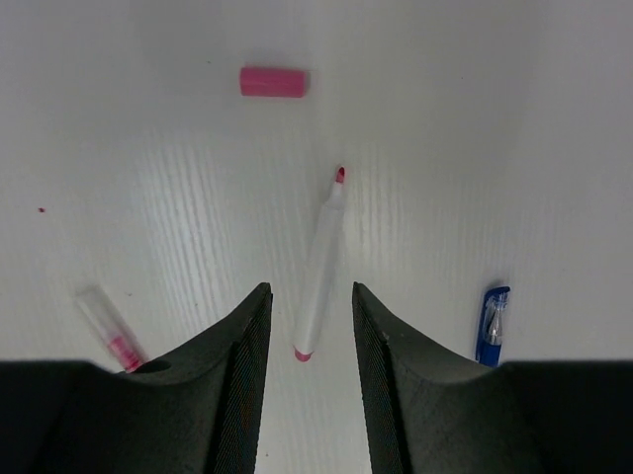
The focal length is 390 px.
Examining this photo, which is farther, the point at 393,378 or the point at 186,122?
the point at 186,122

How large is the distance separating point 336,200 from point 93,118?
13.1cm

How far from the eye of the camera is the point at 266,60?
7.45 inches

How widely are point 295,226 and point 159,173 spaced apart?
3.02 inches

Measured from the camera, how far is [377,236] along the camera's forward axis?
217mm

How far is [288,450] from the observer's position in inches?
10.12

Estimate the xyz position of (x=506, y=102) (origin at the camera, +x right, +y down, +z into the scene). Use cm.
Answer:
(10.0, -7.1, 20.0)

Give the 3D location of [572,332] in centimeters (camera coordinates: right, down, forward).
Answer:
(16.3, 6.0, 24.2)

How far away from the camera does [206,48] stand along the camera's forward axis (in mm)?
187

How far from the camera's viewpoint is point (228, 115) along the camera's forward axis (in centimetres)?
19.6

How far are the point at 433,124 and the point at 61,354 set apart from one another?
0.823ft

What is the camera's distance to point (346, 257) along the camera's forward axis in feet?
0.72

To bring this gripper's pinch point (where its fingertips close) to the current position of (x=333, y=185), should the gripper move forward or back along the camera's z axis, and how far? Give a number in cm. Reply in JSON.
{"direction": "forward", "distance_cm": 5.9}

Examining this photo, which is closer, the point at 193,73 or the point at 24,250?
the point at 193,73

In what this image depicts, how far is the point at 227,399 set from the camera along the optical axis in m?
0.08

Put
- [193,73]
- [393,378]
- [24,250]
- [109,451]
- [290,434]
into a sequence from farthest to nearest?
[290,434] → [24,250] → [193,73] → [393,378] → [109,451]

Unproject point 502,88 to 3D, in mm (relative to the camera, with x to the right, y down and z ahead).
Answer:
(97, -78, 199)

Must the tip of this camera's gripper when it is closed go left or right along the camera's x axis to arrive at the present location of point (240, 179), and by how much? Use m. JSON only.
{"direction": "left", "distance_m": 0.037}

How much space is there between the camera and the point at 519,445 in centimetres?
3.4

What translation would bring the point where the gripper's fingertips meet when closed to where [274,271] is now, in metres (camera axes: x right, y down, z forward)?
(-0.021, -0.002, 0.071)

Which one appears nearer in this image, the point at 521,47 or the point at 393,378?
the point at 393,378

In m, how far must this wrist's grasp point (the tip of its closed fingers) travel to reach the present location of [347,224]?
0.07

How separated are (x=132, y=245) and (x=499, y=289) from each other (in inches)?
8.30

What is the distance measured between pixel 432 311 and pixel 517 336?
5.9 centimetres

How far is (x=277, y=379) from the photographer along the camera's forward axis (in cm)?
24.1

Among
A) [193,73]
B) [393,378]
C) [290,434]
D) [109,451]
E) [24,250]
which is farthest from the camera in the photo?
[290,434]

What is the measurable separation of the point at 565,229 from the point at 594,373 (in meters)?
0.22
